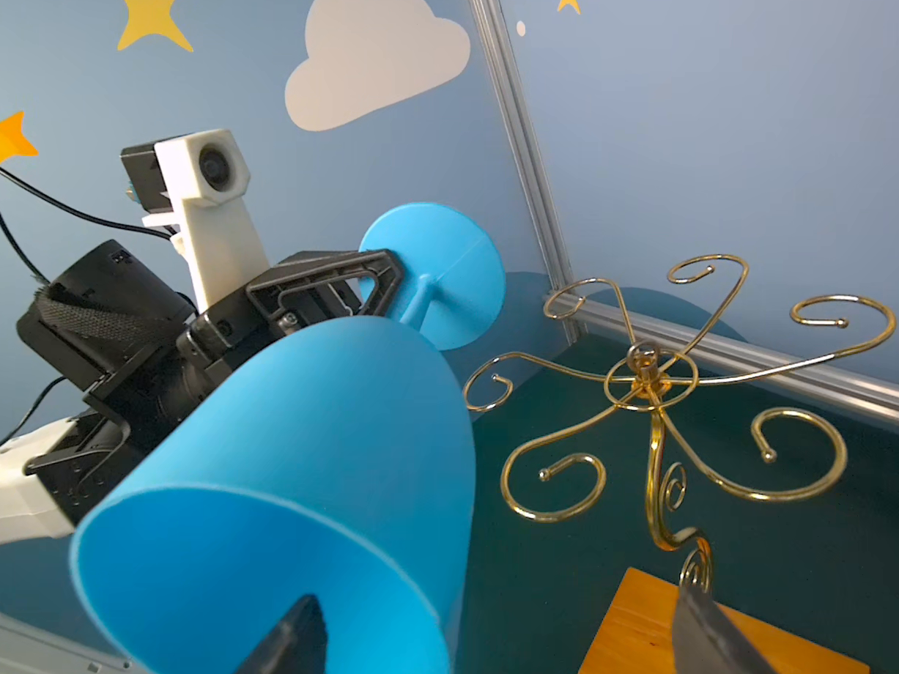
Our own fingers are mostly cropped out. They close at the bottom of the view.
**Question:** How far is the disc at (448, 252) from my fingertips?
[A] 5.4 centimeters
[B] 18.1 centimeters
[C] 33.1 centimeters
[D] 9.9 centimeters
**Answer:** B

